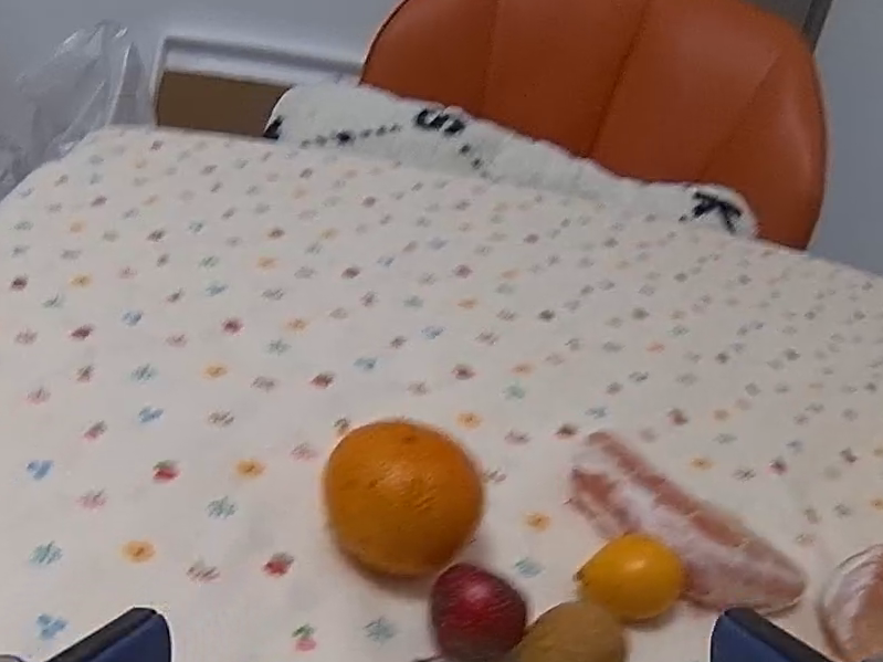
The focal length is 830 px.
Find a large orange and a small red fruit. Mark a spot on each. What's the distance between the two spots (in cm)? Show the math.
Large orange: at (402, 500), depth ≈ 20.1 cm
Small red fruit: at (475, 611), depth ≈ 19.1 cm
Difference in the image plane ≈ 3.1 cm
Depth difference = 20.1 - 19.1 = 1.0 cm
Distance = √(difference in the image plane² + depth difference²) = √(3.1² + 1.0²) = 3.3 cm
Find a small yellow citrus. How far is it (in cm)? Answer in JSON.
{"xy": [634, 576], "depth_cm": 21.9}
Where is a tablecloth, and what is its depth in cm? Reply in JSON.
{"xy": [144, 368], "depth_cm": 26.4}
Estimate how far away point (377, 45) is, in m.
0.765
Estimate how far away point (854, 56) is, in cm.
144.7
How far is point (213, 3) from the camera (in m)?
1.442
